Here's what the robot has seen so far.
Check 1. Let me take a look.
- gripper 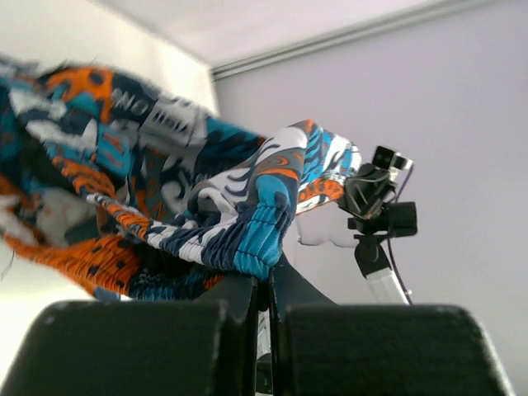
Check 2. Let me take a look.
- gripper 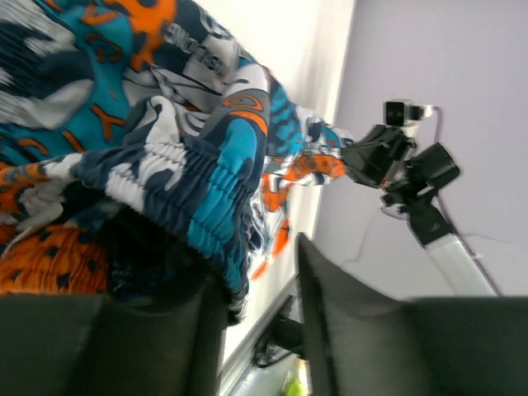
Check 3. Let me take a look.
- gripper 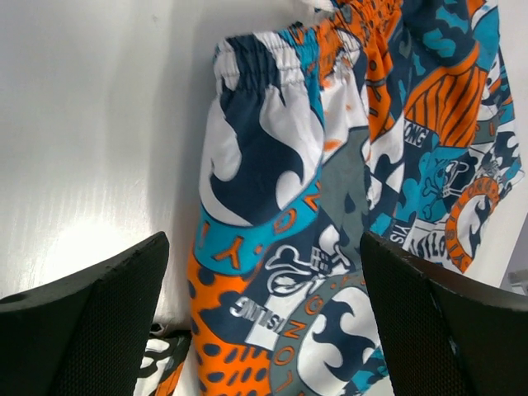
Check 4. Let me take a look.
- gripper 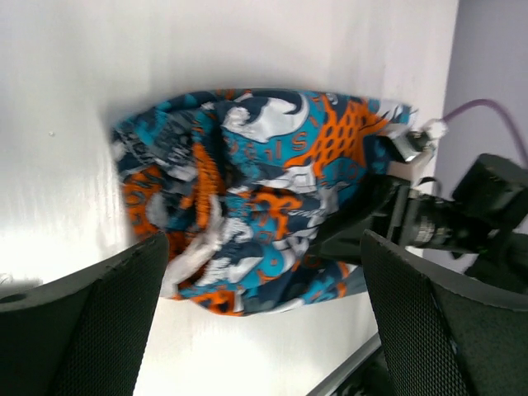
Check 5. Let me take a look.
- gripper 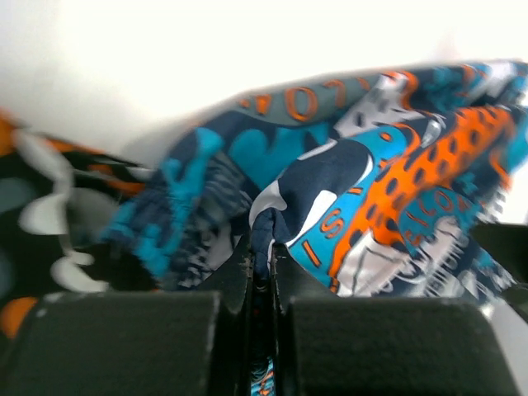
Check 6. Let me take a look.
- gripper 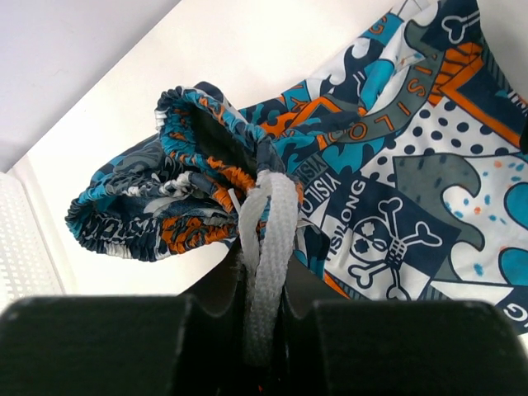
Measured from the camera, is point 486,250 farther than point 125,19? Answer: no
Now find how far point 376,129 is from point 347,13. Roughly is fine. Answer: 0.16 meters
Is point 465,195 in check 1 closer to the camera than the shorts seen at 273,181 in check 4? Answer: no
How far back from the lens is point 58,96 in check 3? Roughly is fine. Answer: 0.16 meters
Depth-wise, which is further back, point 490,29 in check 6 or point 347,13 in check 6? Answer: point 347,13 in check 6
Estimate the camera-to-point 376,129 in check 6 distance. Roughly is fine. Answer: 0.33 meters
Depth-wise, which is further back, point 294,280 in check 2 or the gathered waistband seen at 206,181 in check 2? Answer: point 294,280 in check 2
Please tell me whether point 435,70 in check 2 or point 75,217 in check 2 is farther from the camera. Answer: point 435,70 in check 2
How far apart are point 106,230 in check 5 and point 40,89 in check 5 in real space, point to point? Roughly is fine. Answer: 0.06 meters
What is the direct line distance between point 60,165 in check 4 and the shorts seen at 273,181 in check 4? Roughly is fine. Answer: 0.15 meters
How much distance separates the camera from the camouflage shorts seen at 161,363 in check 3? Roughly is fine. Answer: 0.23 meters
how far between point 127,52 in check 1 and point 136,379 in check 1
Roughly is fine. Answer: 0.67 meters
